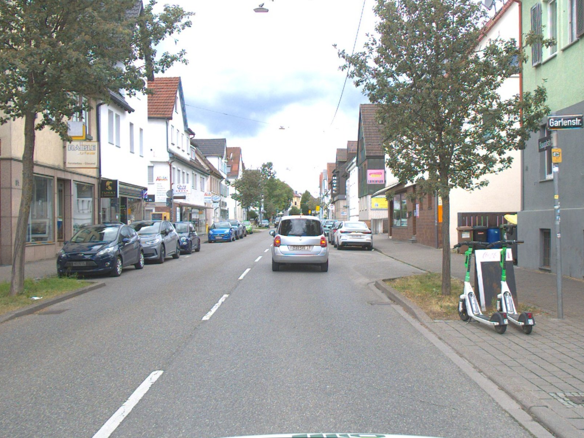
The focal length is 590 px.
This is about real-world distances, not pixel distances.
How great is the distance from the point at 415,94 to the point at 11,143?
13.9 metres

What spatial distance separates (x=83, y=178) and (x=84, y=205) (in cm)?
195

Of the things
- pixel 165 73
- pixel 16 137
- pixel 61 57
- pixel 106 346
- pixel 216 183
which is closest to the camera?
pixel 106 346

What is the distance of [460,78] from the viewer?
35.5 feet

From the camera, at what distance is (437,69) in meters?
11.3

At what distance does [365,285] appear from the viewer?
1393 cm

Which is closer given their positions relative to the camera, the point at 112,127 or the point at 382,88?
the point at 382,88

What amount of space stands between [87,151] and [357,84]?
14.9 meters

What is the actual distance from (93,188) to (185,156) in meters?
22.2

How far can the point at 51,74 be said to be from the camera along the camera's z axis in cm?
1094

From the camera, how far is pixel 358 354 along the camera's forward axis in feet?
22.6

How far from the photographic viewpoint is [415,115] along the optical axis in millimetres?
11693

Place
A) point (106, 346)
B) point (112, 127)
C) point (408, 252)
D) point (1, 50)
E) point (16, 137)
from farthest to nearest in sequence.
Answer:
point (112, 127)
point (408, 252)
point (16, 137)
point (1, 50)
point (106, 346)

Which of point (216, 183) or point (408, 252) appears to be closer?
point (408, 252)

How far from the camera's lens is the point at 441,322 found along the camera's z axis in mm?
8781

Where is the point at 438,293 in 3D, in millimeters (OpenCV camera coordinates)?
(3034, 1462, 12127)

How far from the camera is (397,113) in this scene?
467 inches

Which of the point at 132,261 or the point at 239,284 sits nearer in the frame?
the point at 239,284

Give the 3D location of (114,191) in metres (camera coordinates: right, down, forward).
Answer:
(-8.28, -1.22, 27.80)

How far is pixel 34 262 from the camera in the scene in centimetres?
2077

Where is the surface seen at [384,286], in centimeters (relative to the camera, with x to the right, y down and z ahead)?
(206, 143, 1310)

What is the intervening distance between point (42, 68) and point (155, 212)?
32.9 meters

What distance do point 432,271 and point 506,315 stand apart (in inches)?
390
